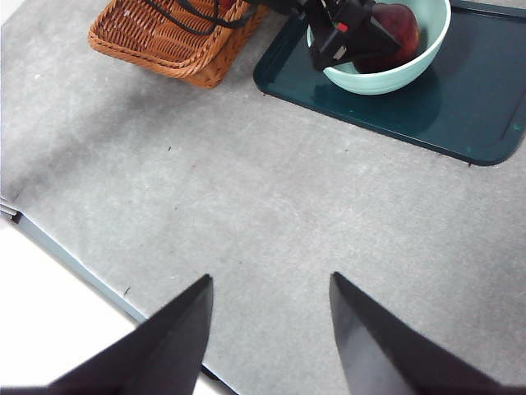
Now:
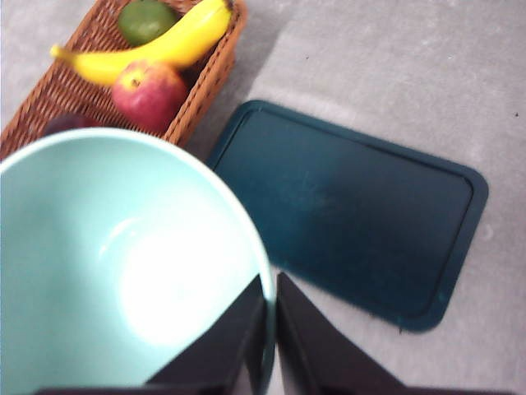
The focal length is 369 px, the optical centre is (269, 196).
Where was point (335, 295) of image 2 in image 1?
[400, 134]
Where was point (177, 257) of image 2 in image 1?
out of view
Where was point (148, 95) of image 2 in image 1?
out of view
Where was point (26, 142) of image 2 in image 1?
[119, 27]
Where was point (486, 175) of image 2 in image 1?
out of view
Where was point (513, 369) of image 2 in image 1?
out of view
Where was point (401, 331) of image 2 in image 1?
[470, 163]
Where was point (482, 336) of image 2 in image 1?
out of view
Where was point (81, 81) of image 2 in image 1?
out of view
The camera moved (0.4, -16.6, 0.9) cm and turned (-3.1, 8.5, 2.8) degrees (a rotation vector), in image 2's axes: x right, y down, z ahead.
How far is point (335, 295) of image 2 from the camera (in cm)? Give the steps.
Match in image 1: (400, 134)
Lens distortion: small
Corrected for the turn = (400, 134) rotated by (3.1, -8.5, -2.8) degrees = (339, 111)
Parallax in y = 111 - 295 = -184 px
Pixels from centre = 111 - 196 = -85 px
Depth = (focal length × move down - pixels from centre × move ahead) / parallax = (369 × (-16.6) - (-85) × 0.9) / (-184) = (-6125.4 - (-76.5)) / (-184) = -6048.9 / (-184) = 32.9 cm
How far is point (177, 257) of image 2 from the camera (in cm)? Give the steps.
Match in image 1: out of view, so can't triangulate
Depth by eye ≈ 16.5 cm
